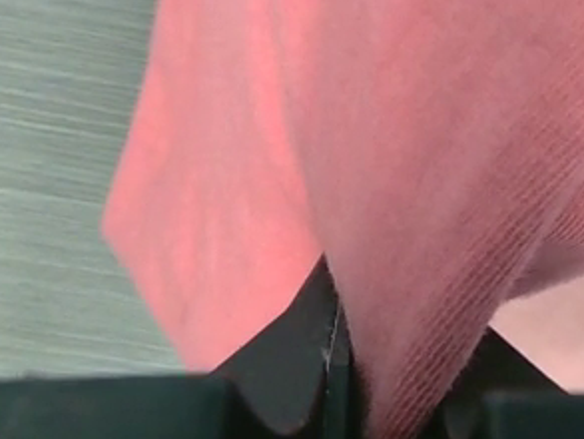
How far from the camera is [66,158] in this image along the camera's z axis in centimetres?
39.1

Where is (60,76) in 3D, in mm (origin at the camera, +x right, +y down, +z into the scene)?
(-110, -69, 390)

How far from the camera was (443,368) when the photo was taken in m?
0.084

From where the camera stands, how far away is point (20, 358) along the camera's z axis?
0.395 meters

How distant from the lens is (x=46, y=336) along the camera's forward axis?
0.394 metres

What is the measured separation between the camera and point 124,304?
15.41 inches

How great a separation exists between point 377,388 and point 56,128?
33.1 centimetres

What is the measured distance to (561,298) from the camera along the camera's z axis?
30.4 centimetres

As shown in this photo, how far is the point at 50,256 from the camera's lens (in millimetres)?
392

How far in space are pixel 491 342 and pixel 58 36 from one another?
1.119 ft

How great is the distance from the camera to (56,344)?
1.292 feet

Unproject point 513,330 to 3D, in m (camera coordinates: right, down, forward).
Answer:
(0.089, 0.045, 0.309)

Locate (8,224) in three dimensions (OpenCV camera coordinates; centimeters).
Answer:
(-13.3, 0.2, 39.3)

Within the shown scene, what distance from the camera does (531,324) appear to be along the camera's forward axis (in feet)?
1.008
